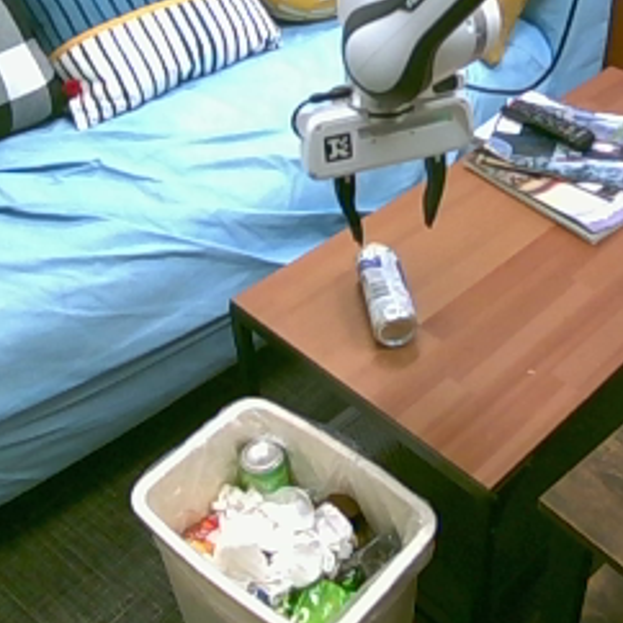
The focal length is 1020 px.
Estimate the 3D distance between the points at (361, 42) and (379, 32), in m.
0.022
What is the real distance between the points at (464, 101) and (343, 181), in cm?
16.3
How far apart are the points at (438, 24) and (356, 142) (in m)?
0.258
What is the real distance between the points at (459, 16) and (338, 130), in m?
0.265
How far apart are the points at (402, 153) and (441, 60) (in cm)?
20.9
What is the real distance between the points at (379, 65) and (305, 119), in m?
0.192
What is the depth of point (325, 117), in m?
1.101
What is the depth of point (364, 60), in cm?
94.8
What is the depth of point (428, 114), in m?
1.147
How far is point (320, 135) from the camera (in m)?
1.105
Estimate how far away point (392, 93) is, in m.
0.955
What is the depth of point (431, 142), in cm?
116.0
